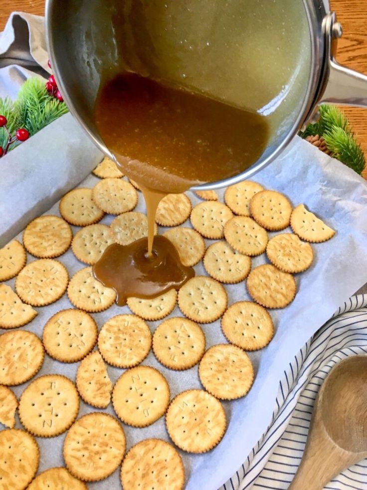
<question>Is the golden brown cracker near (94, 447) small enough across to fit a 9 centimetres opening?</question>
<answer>Yes</answer>
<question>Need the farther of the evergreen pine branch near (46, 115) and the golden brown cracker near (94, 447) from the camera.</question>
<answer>evergreen pine branch</answer>
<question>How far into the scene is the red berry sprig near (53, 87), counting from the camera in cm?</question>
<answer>62.2</answer>
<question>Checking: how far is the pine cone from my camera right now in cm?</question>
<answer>63.7</answer>
